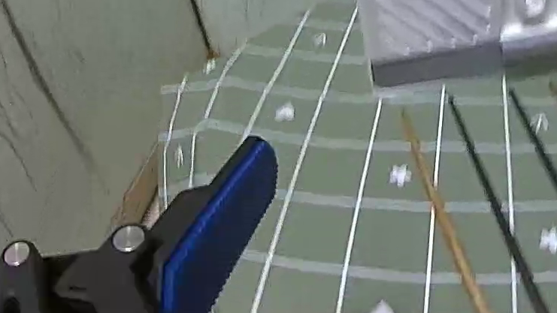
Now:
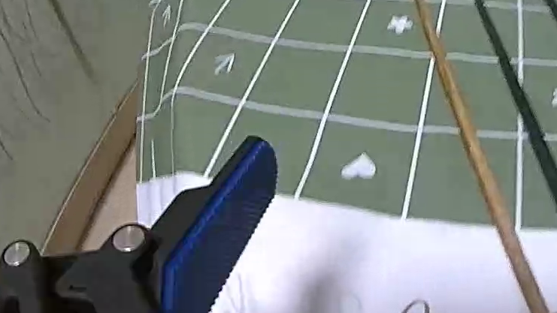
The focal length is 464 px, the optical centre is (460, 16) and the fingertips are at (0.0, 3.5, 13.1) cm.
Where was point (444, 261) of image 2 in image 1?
out of view
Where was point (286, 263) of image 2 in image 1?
out of view
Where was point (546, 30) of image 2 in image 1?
[532, 171]
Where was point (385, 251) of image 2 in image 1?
out of view
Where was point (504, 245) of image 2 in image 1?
out of view
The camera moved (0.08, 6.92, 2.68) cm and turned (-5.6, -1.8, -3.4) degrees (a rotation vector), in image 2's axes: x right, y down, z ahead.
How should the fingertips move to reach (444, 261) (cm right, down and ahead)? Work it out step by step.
In image 1: out of view, so can't triangulate
Depth by eye ≈ 16.5 cm
Right of the camera ≈ -0.6 cm
Down from the camera ≈ 9.7 cm
From the fingertips = (right, down, depth) − fingertips = (-0.6, 9.7, 16.5) − (0.0, 3.5, 13.1) = (-0.6, 6.2, 3.4) cm
Is that point where the fingertips would close? no
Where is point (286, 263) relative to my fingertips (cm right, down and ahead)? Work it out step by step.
In image 1: out of view, so can't triangulate
Depth by eye ≈ 15.7 cm
Right of the camera ≈ -7.0 cm
Down from the camera ≈ 9.9 cm
From the fingertips = (right, down, depth) − fingertips = (-7.0, 9.9, 15.7) − (0.0, 3.5, 13.1) = (-7.0, 6.4, 2.6) cm
Is that point where the fingertips would close? no
